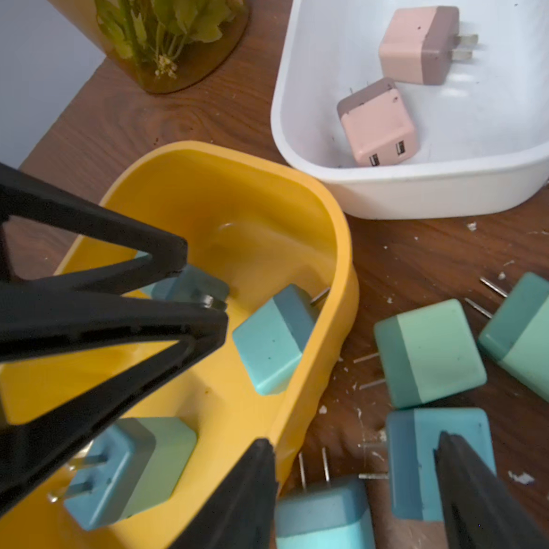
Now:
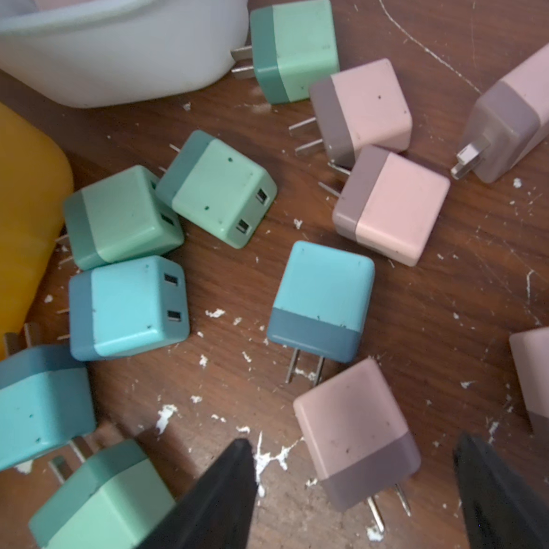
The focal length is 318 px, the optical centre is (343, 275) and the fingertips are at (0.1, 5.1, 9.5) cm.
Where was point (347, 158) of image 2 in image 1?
out of view
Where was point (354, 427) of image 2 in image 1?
out of view
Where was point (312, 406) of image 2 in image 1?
out of view
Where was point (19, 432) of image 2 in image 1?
out of view
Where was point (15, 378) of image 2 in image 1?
[327, 524]
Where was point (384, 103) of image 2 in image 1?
out of view
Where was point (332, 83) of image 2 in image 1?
out of view
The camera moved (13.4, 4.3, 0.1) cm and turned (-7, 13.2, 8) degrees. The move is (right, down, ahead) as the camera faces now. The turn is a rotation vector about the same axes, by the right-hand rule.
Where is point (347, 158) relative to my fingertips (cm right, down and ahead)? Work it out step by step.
Same point in image 1: out of view, so can't triangulate
Depth by eye ~ 17.4 cm
Right of the camera ~ 0.2 cm
Down from the camera ~ -6.0 cm
From the fingertips = (right, down, depth) - fingertips = (0.2, -6.0, 17.4) - (0.1, 5.1, 9.5) = (0.1, -11.1, 7.9) cm
Between the fingers? no
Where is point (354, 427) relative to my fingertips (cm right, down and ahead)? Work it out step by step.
Same point in image 1: out of view, so can't triangulate
Depth by eye ~ 13.6 cm
Right of the camera ~ 0.4 cm
Down from the camera ~ 6.1 cm
From the fingertips = (right, down, depth) - fingertips = (0.4, 6.1, 13.6) - (0.1, 5.1, 9.5) = (0.3, 1.0, 4.1) cm
Between the fingers? no
